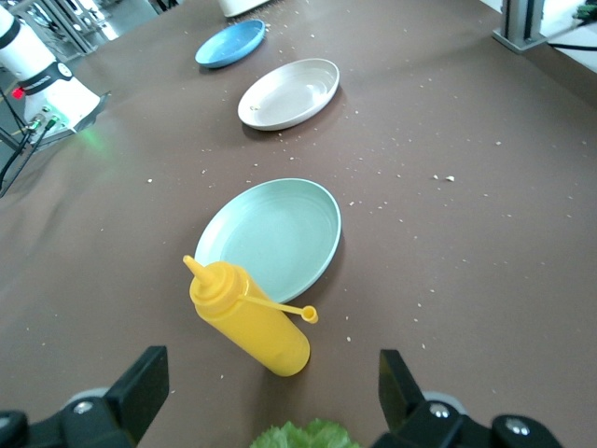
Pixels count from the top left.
The yellow conical squeeze bottle at pixel (262, 330): how wide? In centimeters, please. Use a full sentence. Answer: A grasp on the yellow conical squeeze bottle at pixel (262, 330) requires a jaw opening of about 4.3 centimetres.
Please tell me whether the yellow conical squeeze bottle at pixel (262, 330) or the mint green plate at pixel (276, 231) is farther from the camera. Use a full sentence. Answer: Of the yellow conical squeeze bottle at pixel (262, 330) and the mint green plate at pixel (276, 231), the more remote from the camera is the mint green plate.
how far the mint green plate at pixel (276, 231) from the yellow conical squeeze bottle at pixel (262, 330)
In centimeters, please. Use a full sentence. Answer: In the real scene, the mint green plate at pixel (276, 231) and the yellow conical squeeze bottle at pixel (262, 330) are separated by 20.7 centimetres, point to point.
